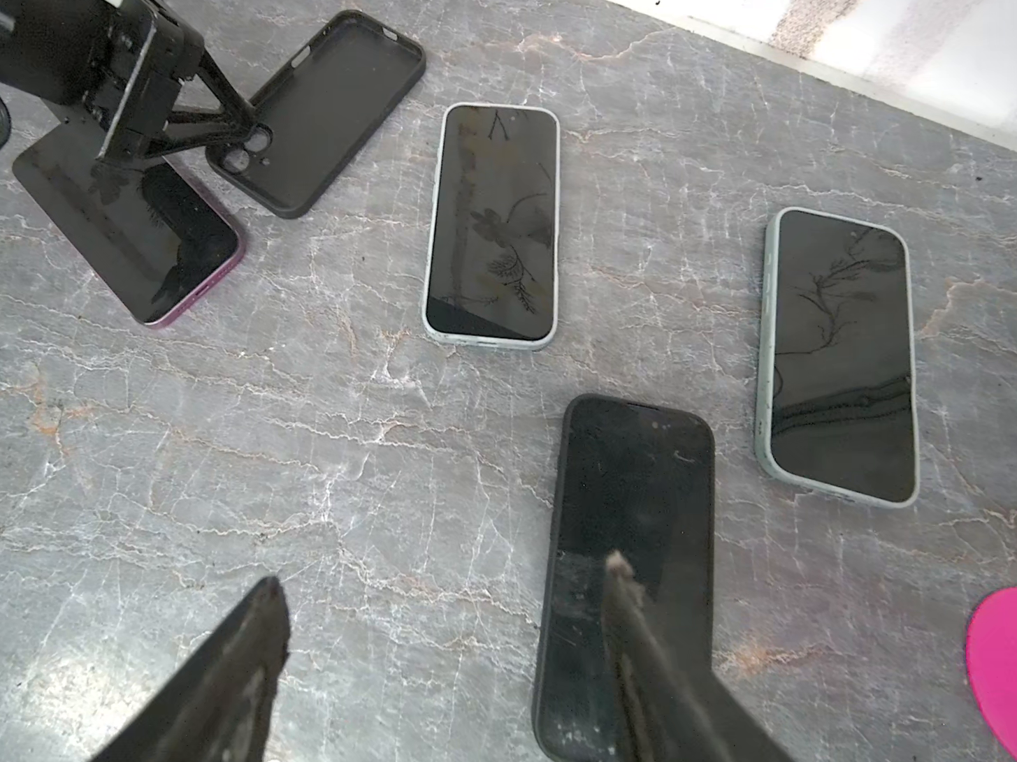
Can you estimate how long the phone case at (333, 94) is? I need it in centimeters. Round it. About 15 cm.
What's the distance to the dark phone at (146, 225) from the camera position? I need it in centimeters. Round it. 28 cm, roughly.
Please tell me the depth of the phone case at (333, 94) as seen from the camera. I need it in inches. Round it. 12 in.
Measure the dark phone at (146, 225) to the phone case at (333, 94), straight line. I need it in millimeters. Roughly 140 mm.
